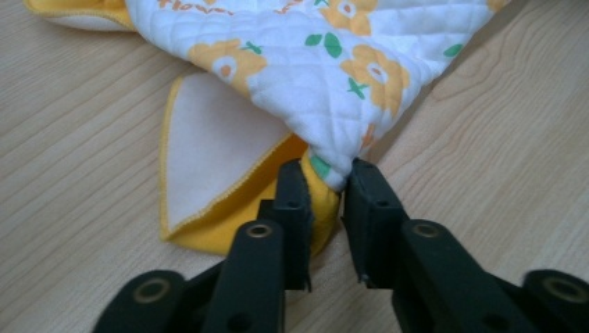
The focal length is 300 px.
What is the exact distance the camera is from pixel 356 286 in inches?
4.21

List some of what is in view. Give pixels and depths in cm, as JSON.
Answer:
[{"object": "little shirt", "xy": [327, 77], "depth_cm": 8.7}, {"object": "bench", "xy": [75, 167], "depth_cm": 12.7}]

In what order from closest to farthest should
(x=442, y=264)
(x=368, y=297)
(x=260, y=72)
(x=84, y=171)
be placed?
(x=442, y=264) < (x=260, y=72) < (x=368, y=297) < (x=84, y=171)

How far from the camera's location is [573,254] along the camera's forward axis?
110 millimetres

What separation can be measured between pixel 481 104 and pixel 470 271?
107 mm

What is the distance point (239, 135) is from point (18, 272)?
0.320 feet

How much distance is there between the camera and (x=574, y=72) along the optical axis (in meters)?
0.14

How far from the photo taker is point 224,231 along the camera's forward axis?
0.09m

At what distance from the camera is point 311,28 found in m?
0.10

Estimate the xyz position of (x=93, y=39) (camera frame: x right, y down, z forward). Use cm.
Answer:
(-10.5, -6.7, 15.6)

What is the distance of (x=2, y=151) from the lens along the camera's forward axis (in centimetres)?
13.1

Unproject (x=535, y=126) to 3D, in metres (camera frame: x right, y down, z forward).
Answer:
(0.106, -0.018, 0.132)

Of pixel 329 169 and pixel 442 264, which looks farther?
pixel 329 169

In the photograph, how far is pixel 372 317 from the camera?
10.3cm

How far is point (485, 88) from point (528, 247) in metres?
0.07

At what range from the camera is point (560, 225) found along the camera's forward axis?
11.4cm

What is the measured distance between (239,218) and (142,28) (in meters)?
0.09
